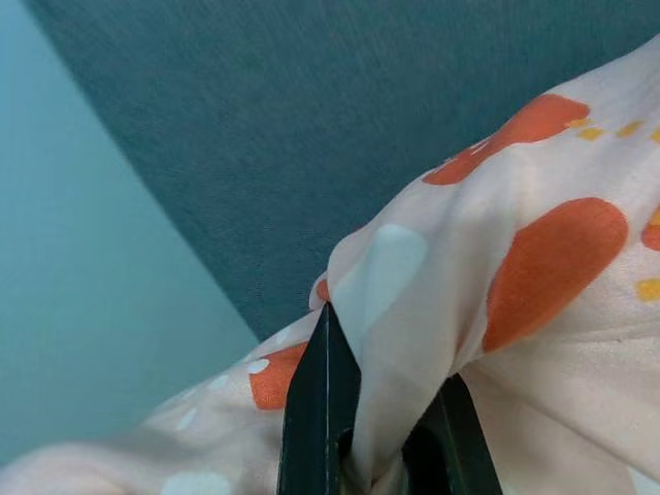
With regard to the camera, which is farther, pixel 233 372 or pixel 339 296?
pixel 233 372

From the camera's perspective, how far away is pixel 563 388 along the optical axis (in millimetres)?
89

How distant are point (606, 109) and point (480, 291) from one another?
5.7 centimetres

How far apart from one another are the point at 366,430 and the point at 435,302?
0.074 feet

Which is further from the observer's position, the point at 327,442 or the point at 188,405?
the point at 188,405

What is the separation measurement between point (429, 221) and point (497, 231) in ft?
0.040

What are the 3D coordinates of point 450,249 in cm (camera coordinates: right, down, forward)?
(1.9, 0.1, 6.8)

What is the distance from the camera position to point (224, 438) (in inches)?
4.08

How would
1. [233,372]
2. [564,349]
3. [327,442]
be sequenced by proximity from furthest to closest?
[233,372] > [564,349] > [327,442]

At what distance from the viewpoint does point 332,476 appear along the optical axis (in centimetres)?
6.1

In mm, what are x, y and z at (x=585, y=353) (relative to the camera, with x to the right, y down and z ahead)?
(52, 23, 86)

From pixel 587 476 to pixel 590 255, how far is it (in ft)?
0.188

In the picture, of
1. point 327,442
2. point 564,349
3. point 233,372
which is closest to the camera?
point 327,442

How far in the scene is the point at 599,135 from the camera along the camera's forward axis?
83 mm

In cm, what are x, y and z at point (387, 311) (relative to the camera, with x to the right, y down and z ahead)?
(0.9, 1.1, 6.8)

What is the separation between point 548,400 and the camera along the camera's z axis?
9.1cm

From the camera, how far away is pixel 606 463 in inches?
3.64

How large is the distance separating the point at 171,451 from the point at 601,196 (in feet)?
0.369

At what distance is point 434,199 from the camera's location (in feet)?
0.273

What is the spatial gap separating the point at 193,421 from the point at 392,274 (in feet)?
0.259

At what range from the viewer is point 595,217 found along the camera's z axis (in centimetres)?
6.8

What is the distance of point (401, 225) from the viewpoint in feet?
0.262
